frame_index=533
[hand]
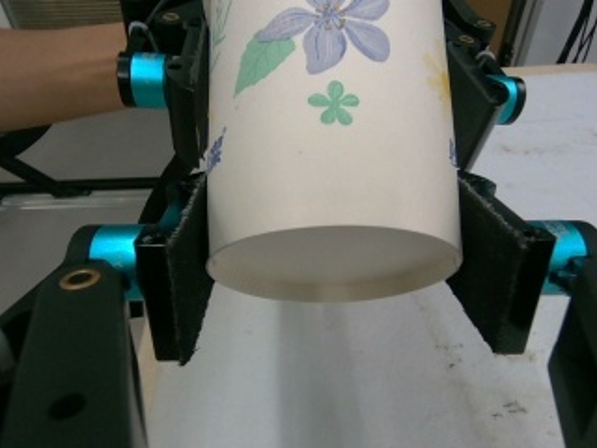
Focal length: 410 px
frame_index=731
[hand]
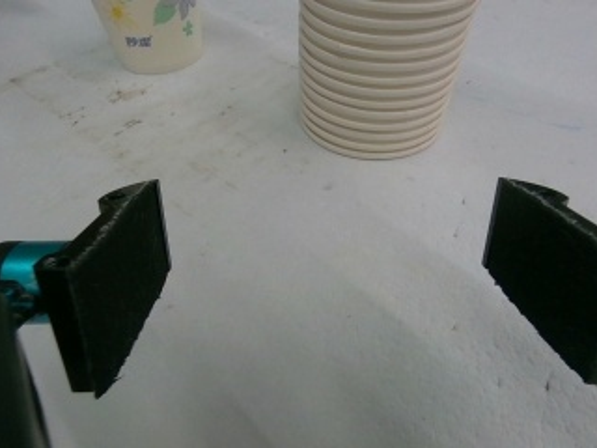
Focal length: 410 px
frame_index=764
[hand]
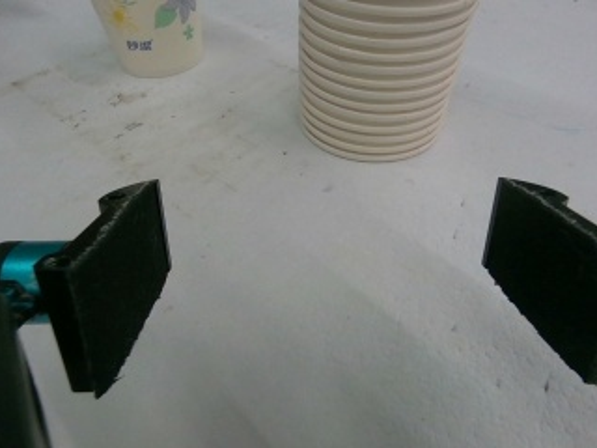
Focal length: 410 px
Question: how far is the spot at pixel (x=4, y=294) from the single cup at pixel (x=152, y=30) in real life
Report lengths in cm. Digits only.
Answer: 19.7

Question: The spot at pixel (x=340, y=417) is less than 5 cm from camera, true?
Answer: no

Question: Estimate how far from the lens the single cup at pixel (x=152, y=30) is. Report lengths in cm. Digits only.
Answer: 22.2

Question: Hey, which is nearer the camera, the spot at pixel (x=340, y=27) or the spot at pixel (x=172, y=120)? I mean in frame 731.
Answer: spot at pixel (x=340, y=27)

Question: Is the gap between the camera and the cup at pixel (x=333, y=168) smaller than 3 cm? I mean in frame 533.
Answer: no

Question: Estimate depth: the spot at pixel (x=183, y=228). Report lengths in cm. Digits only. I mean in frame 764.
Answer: 15.7

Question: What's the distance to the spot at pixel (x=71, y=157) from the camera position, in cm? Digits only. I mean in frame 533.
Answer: 172.4

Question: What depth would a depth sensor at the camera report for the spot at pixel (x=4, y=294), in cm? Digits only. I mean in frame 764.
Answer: 6.7

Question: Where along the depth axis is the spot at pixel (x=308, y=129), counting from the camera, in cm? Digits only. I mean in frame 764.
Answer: 19.4

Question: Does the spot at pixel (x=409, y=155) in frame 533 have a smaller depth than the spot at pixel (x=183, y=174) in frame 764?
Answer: yes

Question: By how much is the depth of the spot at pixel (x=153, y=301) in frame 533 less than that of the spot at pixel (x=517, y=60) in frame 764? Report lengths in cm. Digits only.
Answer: 17.2

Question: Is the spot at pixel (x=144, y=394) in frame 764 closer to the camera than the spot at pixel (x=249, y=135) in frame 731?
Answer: yes

